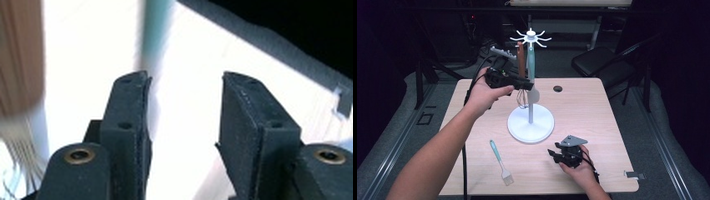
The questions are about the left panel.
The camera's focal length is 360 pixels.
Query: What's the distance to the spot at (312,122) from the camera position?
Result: I'd say 0.523 m.
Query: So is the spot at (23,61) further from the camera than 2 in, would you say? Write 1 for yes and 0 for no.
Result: 1
